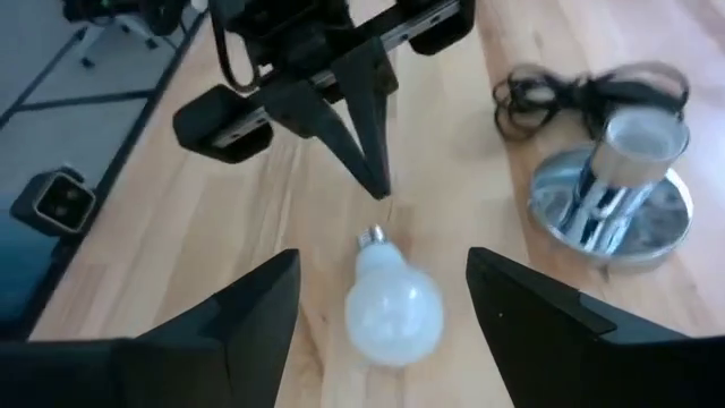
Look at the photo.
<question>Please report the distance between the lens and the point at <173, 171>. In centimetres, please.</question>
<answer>Around 36.6 cm.</answer>
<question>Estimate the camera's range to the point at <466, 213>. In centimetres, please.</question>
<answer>Around 28.3 cm.</answer>
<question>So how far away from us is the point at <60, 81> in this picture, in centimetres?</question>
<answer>Around 221.7 cm.</answer>
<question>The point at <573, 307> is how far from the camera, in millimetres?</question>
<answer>Around 71 mm.</answer>
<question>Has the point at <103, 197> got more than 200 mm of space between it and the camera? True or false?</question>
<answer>True.</answer>
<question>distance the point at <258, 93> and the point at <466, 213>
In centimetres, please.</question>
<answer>Around 17.0 cm.</answer>
